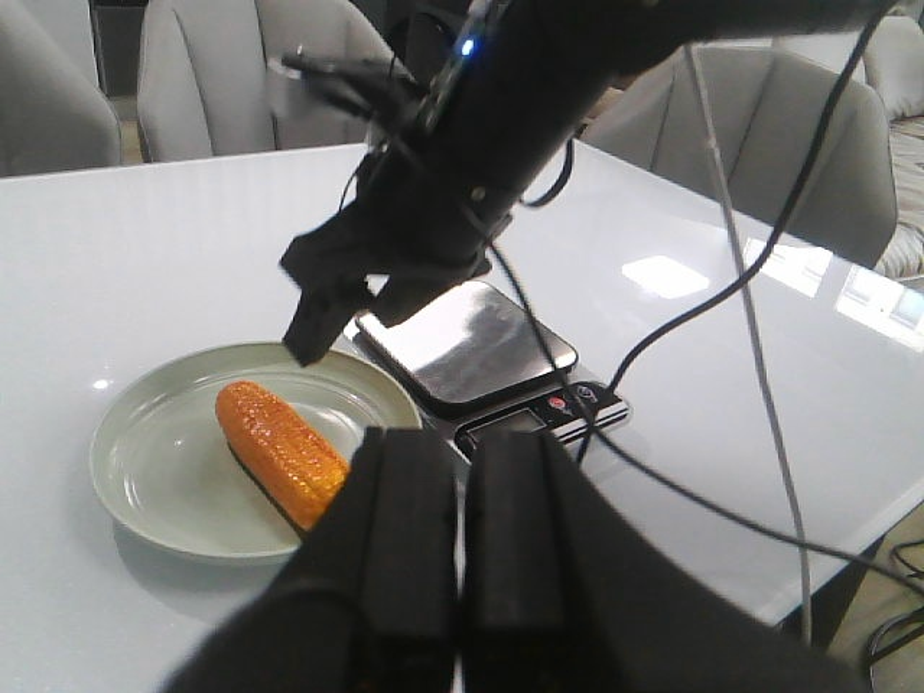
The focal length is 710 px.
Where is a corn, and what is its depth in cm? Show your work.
Position in the image: (282, 455)
Edges: (248, 474), (308, 423)
Size in pixels = sqrt((308 - 248)^2 + (474 - 423)^2) = 79 px
Real size: about 4.6 cm
Depth = focal length * real size / size in pixels = 710 * 4.6 / 79 = 41.3 cm
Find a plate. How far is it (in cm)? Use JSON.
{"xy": [160, 462], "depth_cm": 43.5}
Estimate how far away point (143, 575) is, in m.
0.377
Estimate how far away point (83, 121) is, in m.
0.967
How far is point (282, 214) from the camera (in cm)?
78.5
